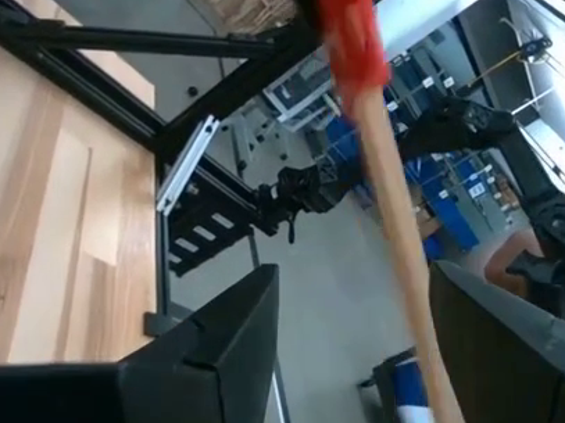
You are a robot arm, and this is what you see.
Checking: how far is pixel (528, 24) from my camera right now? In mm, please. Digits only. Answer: 4586
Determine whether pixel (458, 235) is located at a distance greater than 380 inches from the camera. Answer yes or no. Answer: no
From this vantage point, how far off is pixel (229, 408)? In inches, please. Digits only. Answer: 2.6
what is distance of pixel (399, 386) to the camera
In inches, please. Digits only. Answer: 107.9
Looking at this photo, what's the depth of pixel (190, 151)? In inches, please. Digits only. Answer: 25.3
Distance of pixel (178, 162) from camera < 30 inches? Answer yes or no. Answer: yes
